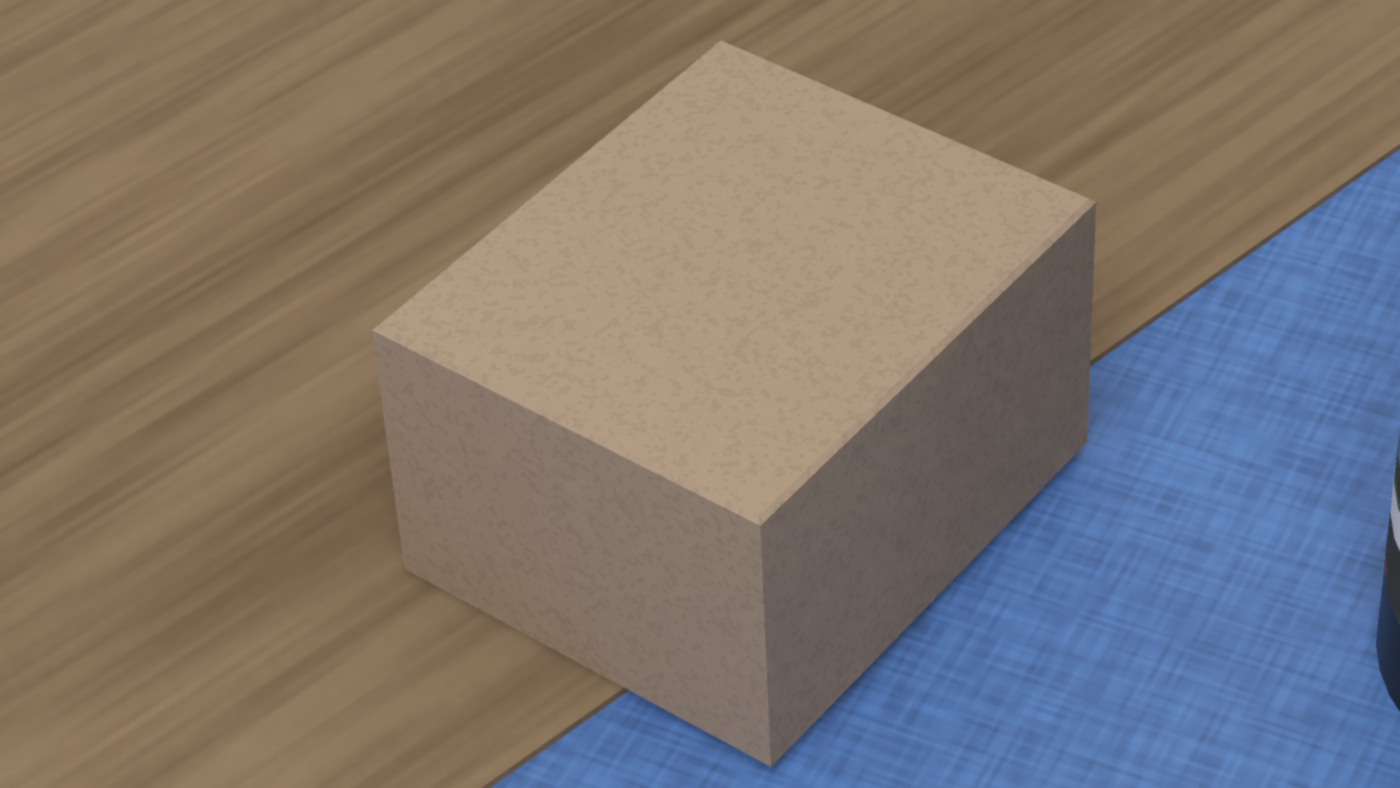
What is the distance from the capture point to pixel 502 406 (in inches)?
19.80

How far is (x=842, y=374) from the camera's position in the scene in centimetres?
50.0

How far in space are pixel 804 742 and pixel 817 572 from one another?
0.100 ft

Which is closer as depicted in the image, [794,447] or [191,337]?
[794,447]

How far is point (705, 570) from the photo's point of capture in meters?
0.495

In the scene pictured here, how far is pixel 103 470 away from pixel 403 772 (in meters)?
0.080

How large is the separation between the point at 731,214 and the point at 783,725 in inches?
2.87

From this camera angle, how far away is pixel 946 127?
0.615 metres

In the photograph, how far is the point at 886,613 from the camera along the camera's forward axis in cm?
52.3

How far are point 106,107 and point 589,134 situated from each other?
0.083 meters

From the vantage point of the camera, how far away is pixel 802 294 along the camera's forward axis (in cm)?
51.3

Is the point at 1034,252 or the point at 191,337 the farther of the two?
the point at 191,337

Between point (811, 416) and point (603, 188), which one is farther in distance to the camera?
point (603, 188)

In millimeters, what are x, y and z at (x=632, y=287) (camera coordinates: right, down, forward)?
(-9, -15, 515)

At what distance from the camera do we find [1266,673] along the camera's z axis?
1.720 ft

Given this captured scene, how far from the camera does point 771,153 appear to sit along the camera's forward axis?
536 millimetres

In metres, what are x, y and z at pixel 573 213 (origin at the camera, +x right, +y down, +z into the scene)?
(-0.018, -0.026, 0.528)

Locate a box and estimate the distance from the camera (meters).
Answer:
(740,393), 0.499 meters
